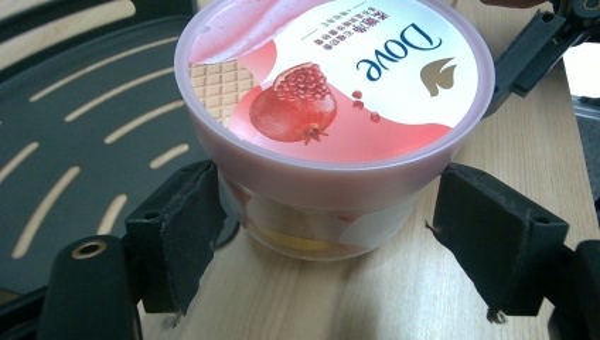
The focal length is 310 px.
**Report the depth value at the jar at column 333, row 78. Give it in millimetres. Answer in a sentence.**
In camera coordinates, the jar at column 333, row 78 has a depth of 77 millimetres.

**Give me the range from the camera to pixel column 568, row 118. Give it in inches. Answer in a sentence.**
The camera sees pixel column 568, row 118 at a depth of 7.7 inches.

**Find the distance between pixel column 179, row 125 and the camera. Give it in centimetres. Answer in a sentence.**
The camera is separated from pixel column 179, row 125 by 20.0 centimetres.

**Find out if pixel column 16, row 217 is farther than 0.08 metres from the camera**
yes

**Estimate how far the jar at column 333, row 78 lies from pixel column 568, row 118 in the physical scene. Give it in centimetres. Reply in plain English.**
Straight-line distance, pixel column 568, row 118 to the jar at column 333, row 78: 20.2 centimetres.

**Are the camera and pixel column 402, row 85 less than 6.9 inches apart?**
yes

